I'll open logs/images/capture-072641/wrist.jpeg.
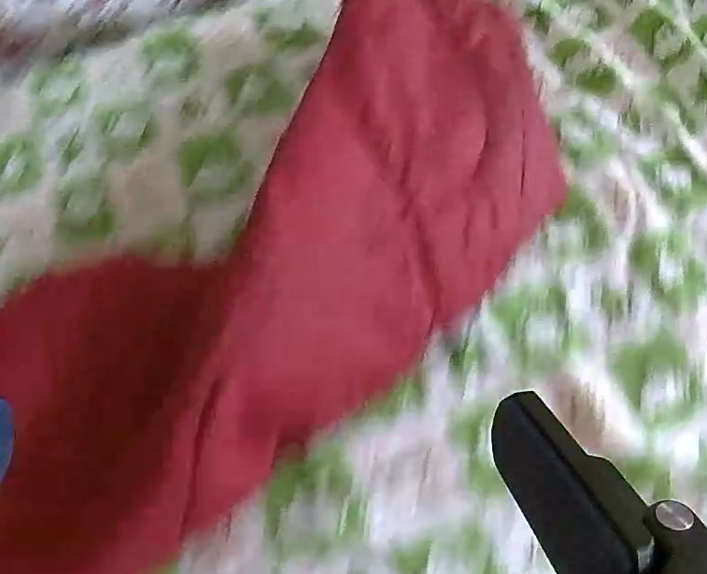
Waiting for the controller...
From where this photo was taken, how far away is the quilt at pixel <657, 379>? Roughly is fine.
23 centimeters
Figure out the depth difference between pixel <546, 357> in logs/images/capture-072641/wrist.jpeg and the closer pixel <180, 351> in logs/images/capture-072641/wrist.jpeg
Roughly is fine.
4 centimeters
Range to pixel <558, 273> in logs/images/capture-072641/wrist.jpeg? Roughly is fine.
26 centimeters
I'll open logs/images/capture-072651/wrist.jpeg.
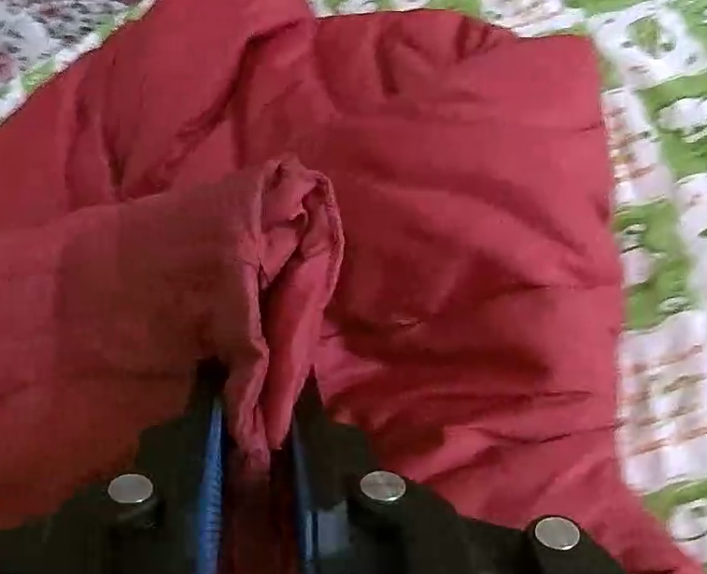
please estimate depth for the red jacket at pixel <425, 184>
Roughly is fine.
16 centimeters
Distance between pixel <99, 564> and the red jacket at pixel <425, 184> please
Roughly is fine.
13 centimeters
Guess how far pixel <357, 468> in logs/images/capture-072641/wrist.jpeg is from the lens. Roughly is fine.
23 centimeters
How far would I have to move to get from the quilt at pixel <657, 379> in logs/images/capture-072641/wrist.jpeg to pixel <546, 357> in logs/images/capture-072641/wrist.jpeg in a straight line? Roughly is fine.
5 centimeters
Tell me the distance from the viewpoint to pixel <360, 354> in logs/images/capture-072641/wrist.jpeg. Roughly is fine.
21 centimeters
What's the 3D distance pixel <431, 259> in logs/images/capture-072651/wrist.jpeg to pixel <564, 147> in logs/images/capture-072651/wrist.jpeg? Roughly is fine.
5 centimeters
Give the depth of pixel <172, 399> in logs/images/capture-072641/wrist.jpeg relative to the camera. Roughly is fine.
19 centimeters
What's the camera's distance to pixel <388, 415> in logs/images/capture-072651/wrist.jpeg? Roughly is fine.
16 centimeters
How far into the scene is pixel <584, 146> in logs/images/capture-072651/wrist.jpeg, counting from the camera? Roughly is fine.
16 centimeters
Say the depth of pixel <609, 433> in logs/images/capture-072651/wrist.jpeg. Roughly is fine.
14 centimeters
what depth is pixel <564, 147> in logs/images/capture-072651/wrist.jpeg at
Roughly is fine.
16 centimeters
